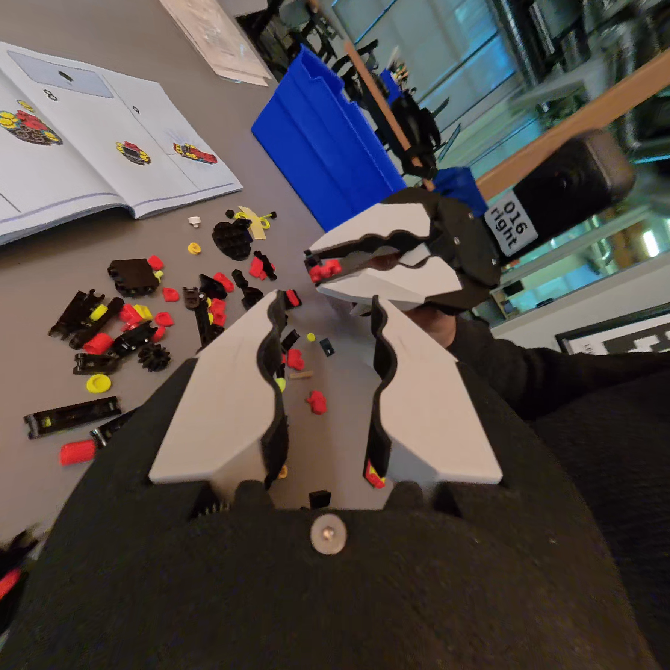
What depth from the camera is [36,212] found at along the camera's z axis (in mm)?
118

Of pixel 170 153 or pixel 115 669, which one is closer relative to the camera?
pixel 115 669

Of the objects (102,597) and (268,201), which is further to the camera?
(268,201)

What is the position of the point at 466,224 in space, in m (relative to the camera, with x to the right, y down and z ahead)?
(0.097, -0.083, 0.223)

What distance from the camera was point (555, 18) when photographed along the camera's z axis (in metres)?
3.53

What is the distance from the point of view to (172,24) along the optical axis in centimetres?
32.3

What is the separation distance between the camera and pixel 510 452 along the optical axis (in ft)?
0.22

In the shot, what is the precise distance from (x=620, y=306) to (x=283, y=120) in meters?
3.29

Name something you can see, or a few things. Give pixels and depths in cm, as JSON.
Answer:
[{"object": "open instruction booklet", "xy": [90, 143], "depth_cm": 17.1}, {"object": "blue bin", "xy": [324, 143], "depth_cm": 34.6}]

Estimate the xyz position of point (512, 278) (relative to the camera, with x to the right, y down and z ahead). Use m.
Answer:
(2.184, -0.706, 3.717)

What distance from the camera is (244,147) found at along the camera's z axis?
33.2 centimetres

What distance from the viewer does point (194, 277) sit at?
19.5cm

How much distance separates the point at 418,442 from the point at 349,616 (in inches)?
1.39

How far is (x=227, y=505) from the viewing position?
68 mm

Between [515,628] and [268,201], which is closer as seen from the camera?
[515,628]

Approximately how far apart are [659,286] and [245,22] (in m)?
4.46

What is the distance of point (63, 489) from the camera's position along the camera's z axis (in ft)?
0.35

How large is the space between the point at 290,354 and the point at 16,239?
0.501 feet
